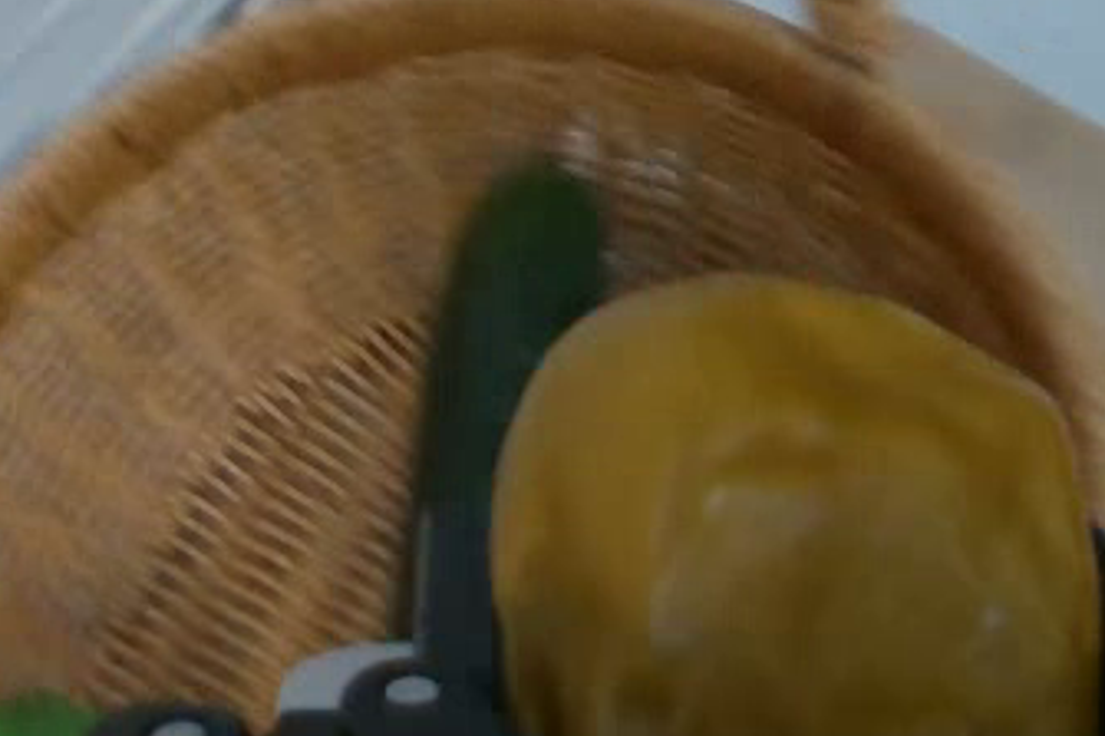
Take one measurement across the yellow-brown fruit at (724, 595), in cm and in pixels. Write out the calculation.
Actual size ≈ 4.6 cm
Edges: (496, 595), (1096, 595)
Apparent size = 1096 − 496 = 600 px
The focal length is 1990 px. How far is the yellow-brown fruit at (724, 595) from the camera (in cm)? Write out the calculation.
Depth = focal length × actual size / apparent size = 1990 × 4.6 / 600 = 15.3 cm
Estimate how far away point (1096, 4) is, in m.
0.53
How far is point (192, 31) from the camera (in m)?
0.65
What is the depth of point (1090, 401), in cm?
40.8
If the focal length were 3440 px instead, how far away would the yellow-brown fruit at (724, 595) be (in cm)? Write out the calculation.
Depth = focal length × actual size / apparent size = 3440 × 4.6 / 600 = 26.4 cm
